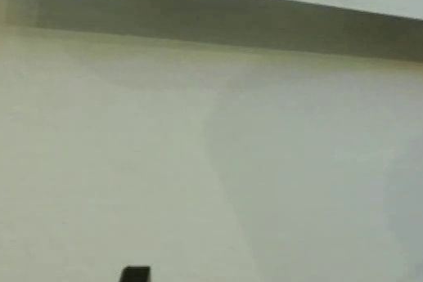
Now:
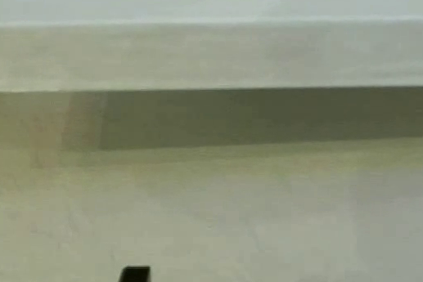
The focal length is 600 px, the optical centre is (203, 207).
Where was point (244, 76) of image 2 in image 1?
out of view
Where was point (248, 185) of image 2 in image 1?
[151, 65]
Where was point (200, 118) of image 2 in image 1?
[116, 14]
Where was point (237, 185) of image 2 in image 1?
[143, 64]
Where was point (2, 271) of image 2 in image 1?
out of view
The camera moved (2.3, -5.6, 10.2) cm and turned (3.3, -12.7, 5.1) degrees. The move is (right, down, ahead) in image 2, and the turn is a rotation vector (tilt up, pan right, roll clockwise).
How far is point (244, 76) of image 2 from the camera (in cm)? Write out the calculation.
Same point in image 1: out of view, so can't triangulate
Depth by eye ≈ 19.4 cm
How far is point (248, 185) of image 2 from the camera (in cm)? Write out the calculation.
Same point in image 1: (151, 65)
Lens distortion: small
Corrected for the turn = (151, 65) rotated by (-3.3, 12.7, -5.1) degrees = (273, 100)
Shift in y = 100 - 185 = -85 px
Pixels from centre = 100 - 207 = -107 px
Depth = (focal length * move down - pixels from centre * move ahead) / shift = (600 * (-5.6) - (-107) * 10.2) / (-85) = (-3360 - (-1091.4)) / (-85) = -2268.6 / (-85) = 26.7 cm
